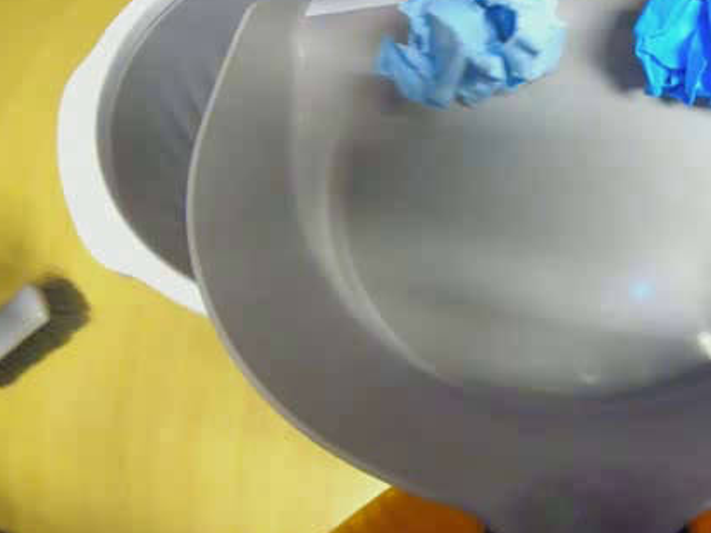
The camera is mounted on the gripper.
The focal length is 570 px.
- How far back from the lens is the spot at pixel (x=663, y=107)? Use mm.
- 112 mm.
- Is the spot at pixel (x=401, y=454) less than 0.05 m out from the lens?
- Nope.
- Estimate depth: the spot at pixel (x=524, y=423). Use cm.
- 11.9 cm.
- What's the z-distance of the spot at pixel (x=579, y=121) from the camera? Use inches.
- 4.8 in.
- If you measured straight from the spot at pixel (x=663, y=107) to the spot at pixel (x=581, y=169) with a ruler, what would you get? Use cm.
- 2.8 cm.
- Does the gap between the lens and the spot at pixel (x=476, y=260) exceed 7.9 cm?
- Yep.
